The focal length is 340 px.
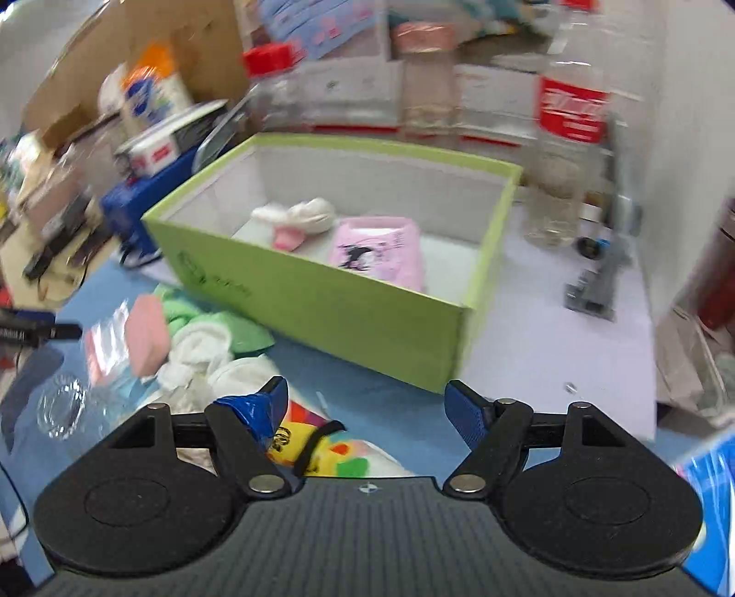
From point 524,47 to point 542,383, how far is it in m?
0.340

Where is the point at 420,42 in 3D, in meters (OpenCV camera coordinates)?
(0.043, -0.213, 0.223)

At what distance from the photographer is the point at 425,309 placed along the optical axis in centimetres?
15.4

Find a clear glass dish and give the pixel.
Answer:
(60,408)

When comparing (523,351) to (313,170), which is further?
(313,170)

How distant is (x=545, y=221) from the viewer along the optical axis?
11.27 inches

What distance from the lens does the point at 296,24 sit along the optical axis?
0.328 metres

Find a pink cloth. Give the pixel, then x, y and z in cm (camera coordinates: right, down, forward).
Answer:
(381,253), at (0.9, -3.5, 25.1)

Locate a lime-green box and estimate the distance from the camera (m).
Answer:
(348, 316), 0.193 m

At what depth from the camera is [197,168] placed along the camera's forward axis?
1.052 feet

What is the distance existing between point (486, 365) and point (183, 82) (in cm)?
65.0

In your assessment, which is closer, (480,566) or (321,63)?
(480,566)

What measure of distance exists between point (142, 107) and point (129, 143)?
17.4 centimetres

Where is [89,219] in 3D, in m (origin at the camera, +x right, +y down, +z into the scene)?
(-0.567, -0.165, 0.511)

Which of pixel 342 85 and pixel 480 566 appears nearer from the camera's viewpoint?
pixel 480 566

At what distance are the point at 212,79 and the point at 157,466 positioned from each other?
0.607 meters

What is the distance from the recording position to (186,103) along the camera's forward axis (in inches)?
18.19

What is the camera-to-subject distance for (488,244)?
169mm

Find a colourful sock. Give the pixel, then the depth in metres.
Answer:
[331, 450], 0.165 metres

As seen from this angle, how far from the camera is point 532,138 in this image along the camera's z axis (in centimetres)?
28.4

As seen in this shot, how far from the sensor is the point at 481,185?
0.255 meters
